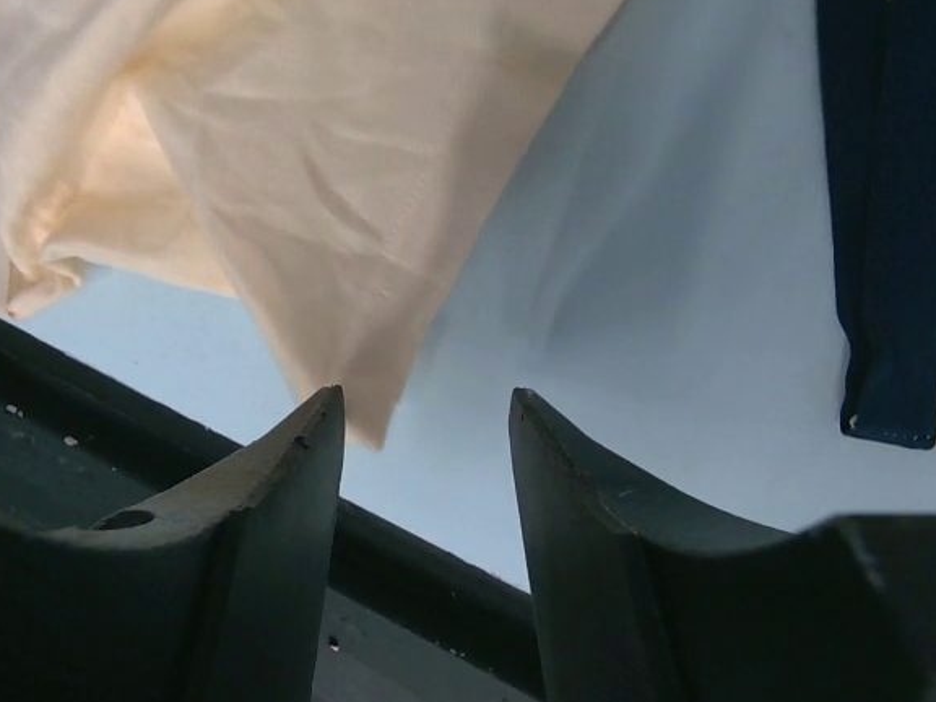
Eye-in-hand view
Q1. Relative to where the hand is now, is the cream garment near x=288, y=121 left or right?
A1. left

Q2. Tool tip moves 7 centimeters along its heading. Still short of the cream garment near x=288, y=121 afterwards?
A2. no

